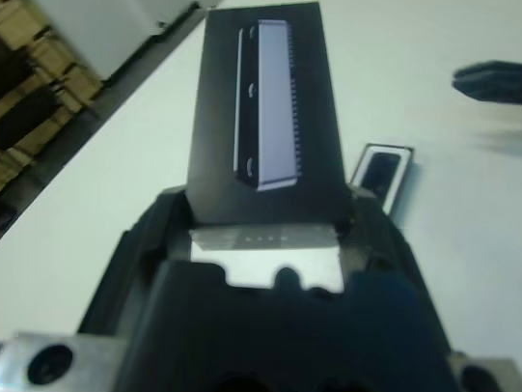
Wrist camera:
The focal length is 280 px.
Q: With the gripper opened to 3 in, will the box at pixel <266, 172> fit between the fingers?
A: yes
